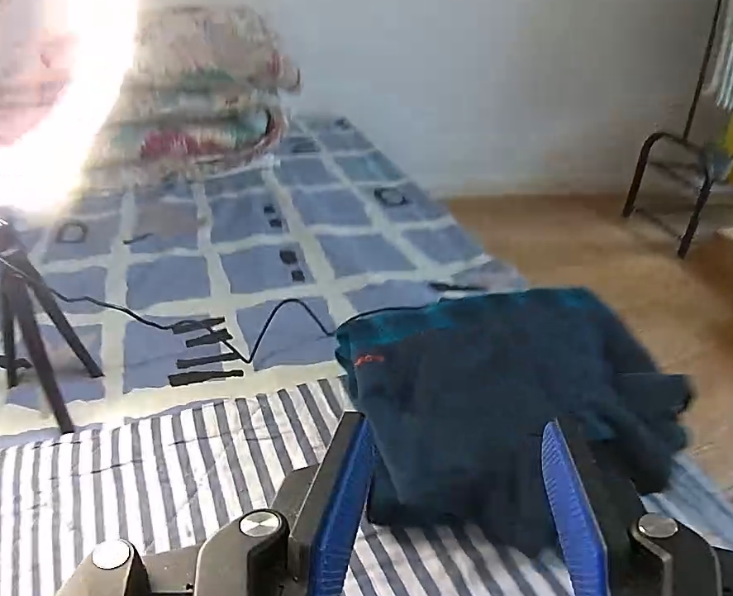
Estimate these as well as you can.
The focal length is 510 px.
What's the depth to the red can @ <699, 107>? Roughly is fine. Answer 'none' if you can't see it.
none

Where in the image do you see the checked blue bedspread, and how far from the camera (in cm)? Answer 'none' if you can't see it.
<253, 257>, 77 cm

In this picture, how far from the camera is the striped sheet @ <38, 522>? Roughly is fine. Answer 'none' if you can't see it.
37 cm.

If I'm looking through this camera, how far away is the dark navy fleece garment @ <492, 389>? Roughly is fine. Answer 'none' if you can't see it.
43 cm.

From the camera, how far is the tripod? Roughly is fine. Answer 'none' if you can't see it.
43 cm.

